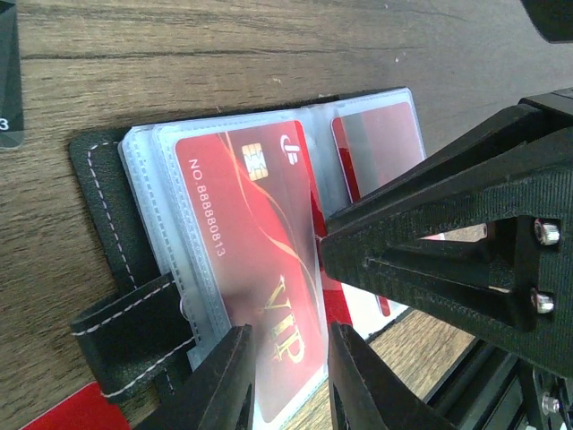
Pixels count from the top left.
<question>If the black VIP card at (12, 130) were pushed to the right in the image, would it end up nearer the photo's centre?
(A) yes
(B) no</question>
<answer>(A) yes</answer>
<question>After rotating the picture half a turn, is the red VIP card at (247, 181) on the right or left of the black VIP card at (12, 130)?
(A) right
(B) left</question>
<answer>(B) left</answer>
